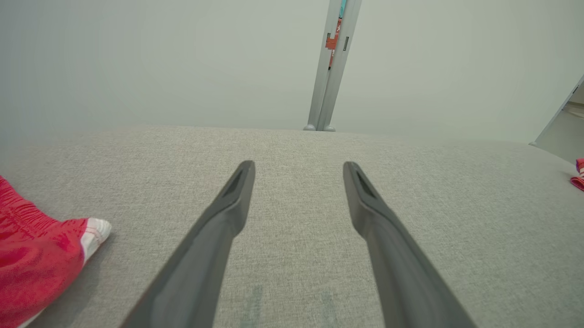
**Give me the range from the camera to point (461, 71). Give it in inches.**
Point (461, 71) sits 26.8 in from the camera.

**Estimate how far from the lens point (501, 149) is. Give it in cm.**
The camera is separated from point (501, 149) by 44.4 cm.

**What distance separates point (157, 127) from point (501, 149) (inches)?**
The distance of point (157, 127) from point (501, 149) is about 25.6 in.

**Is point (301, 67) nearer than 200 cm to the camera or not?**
Yep.

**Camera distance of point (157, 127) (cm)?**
From the lens, point (157, 127) is about 34.3 cm away.

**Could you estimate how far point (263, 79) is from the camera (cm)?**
From where the picture was taken, point (263, 79) is about 61.0 cm away.

